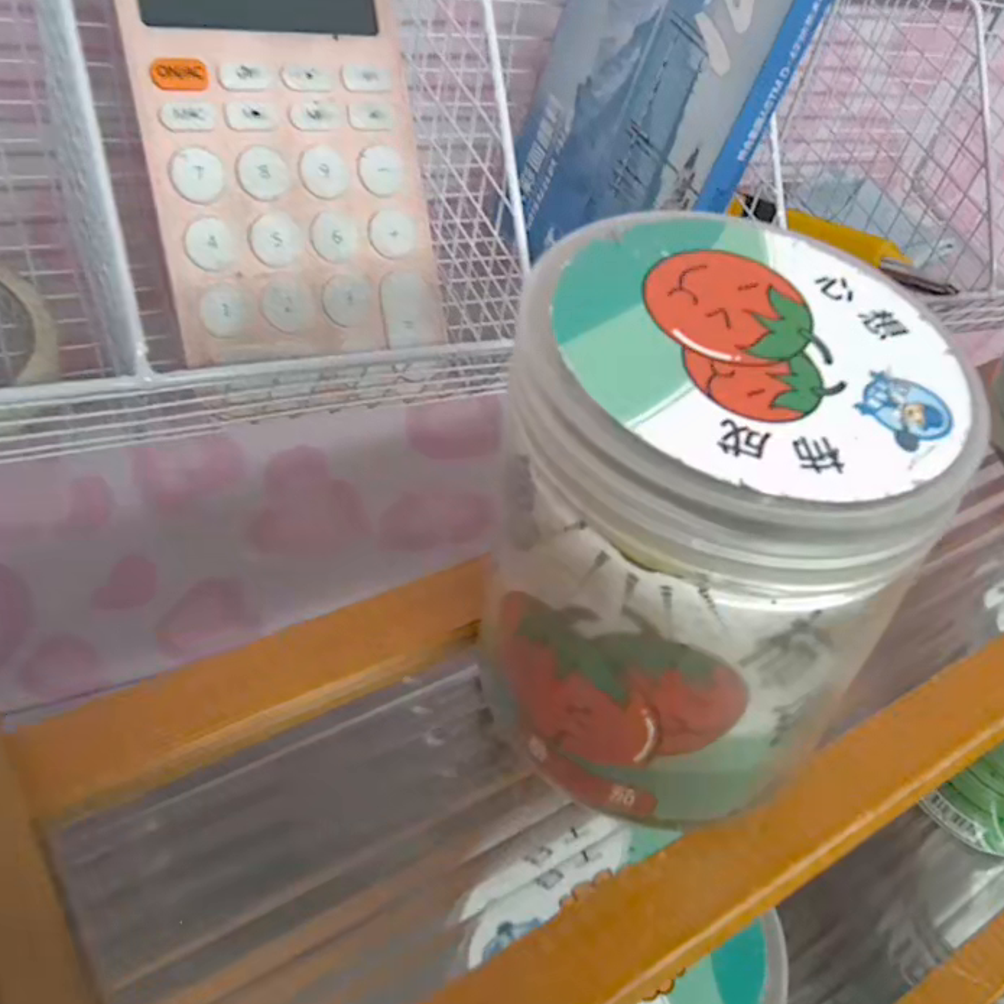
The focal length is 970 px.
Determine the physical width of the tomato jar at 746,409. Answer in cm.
roughly 6.9 cm
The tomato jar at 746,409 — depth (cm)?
roughly 15.4 cm
